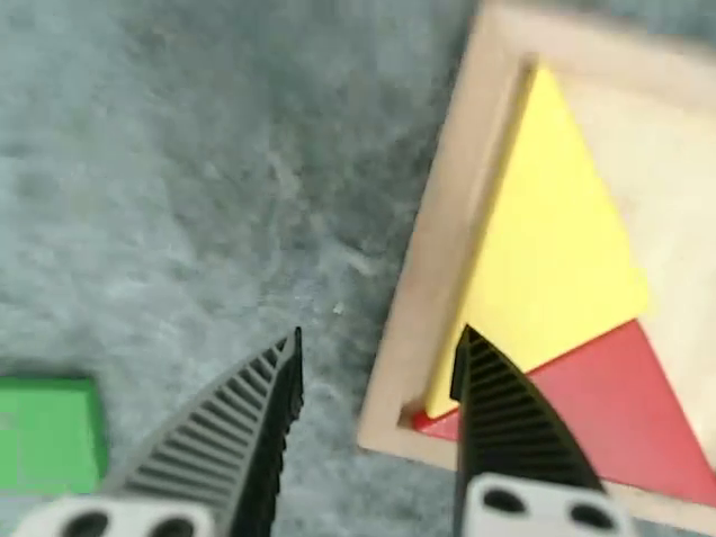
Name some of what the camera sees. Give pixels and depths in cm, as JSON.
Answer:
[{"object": "yellow triangle", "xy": [551, 247], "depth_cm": 13.8}, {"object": "wooden tray", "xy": [438, 247], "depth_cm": 13.7}]

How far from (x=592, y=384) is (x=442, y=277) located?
5.8 centimetres

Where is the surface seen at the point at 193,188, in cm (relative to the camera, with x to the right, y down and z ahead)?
(-4.3, -2.1, 13.3)

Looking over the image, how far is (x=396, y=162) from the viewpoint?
0.133 m

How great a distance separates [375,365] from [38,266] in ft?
0.337

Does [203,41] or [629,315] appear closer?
[203,41]

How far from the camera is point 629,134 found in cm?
12.7

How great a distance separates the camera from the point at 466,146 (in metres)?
0.126

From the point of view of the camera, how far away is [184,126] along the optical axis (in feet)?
0.415

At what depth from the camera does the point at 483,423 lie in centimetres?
9.5

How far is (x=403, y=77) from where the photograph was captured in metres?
0.125

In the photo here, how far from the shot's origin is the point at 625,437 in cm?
16.2

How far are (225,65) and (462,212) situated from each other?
0.225ft

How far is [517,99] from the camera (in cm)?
12.3

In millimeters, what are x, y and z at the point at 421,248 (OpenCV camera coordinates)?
(17, -5, 137)

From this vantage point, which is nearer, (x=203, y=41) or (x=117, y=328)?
(x=203, y=41)

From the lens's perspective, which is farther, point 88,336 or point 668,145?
point 88,336

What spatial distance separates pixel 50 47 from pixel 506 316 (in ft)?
0.447
